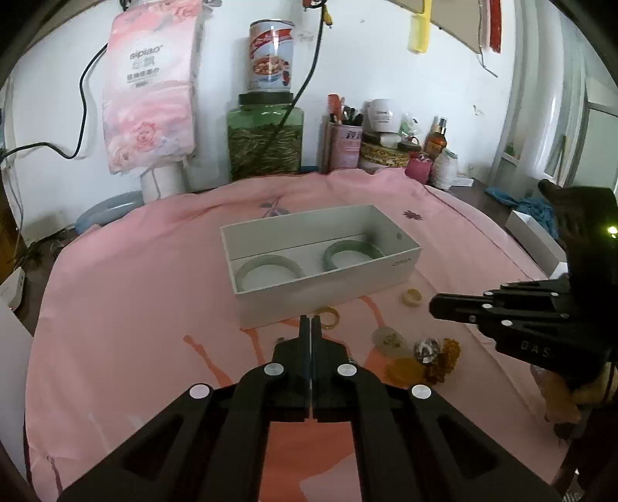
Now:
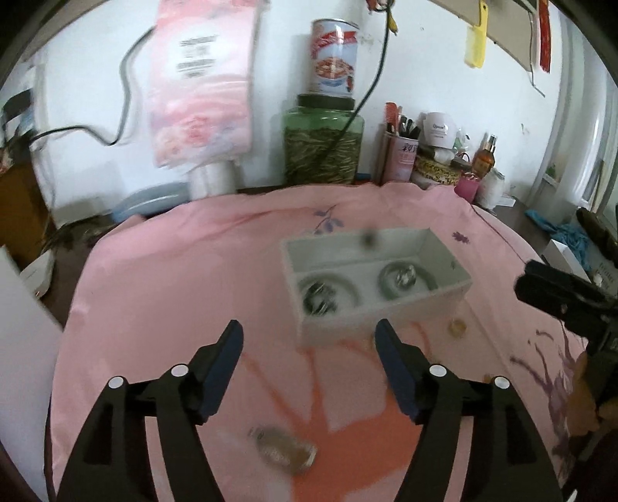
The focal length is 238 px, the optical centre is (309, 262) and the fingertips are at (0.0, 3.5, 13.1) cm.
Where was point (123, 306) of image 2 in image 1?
[86, 306]
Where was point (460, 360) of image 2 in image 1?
[417, 329]
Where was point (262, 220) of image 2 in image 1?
[210, 215]
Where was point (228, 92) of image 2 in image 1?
[172, 97]
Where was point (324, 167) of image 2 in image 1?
[266, 160]
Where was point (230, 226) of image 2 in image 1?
[180, 223]
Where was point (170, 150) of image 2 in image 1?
[122, 156]
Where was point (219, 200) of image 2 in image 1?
[169, 201]
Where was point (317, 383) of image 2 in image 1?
[261, 359]
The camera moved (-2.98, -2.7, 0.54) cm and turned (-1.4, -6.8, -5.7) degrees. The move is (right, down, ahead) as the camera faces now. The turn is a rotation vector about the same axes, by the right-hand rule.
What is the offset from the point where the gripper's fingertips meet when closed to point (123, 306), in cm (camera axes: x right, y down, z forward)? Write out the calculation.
In image 1: (86, 306)
Lens distortion: too large to triangulate
Depth ≈ 19.7 cm
Right of the camera ≈ -20.4 cm
Down from the camera ≈ 4.8 cm
Offset = (right, down, depth) - fingertips = (-20.4, 4.8, 19.7) - (0.0, 3.5, 13.1) = (-20.4, 1.3, 6.6) cm
Between the fingers? no
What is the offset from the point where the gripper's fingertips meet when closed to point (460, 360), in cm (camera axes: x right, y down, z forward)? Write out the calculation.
In image 1: (417, 329)
Lens distortion: too large to triangulate
Depth ≈ 18.7 cm
Right of the camera ≈ 15.1 cm
Down from the camera ≈ 9.8 cm
Offset = (right, down, depth) - fingertips = (15.1, 9.8, 18.7) - (0.0, 3.5, 13.1) = (15.1, 6.3, 5.6) cm
Between the fingers? no
